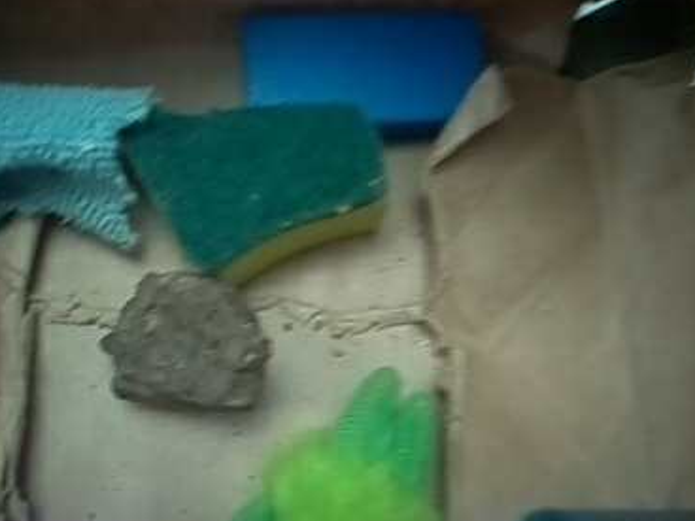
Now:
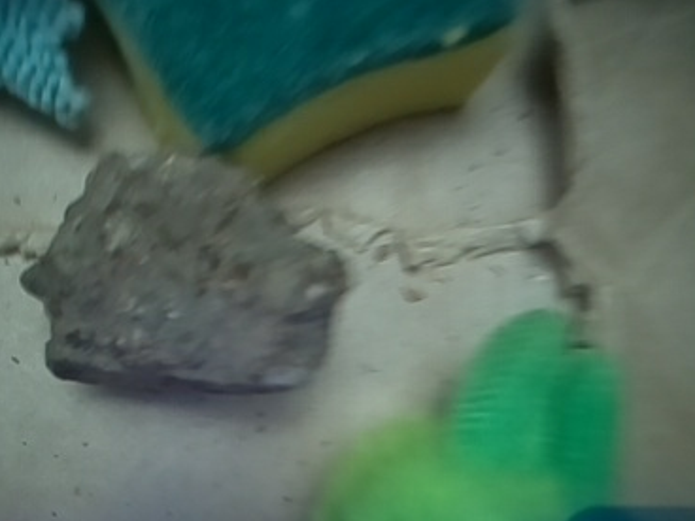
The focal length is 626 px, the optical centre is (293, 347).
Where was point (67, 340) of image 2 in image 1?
[123, 378]
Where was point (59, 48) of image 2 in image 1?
[123, 212]
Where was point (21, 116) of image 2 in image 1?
[99, 243]
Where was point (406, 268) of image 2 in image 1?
[333, 336]
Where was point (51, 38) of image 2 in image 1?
[118, 207]
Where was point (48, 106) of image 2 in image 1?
[114, 241]
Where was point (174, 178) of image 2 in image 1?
[184, 289]
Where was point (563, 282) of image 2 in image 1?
[434, 346]
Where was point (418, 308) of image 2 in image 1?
[340, 361]
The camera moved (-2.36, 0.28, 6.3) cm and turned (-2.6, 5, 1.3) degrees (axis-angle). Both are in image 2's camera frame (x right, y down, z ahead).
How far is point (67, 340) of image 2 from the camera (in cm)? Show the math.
In image 1: (123, 378)
Lens distortion: small
Corrected for the turn = (123, 378) rotated by (2.6, -5, -1.3) degrees = (63, 355)
Parallax in y = 355 - 340 = 15 px
Pixels from centre = 355 - 347 = 8 px
Depth = (focal length × move down - pixels from centre × move ahead) / parallax = (626 × 0.28 - 8 × 6.3) / 15 = (175.28 - 50.4) / 15 = 124.88 / 15 = 8.3 cm
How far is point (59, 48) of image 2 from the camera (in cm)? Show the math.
In image 1: (123, 212)
Lens distortion: too large to triangulate
Depth by eye ≈ 8.6 cm
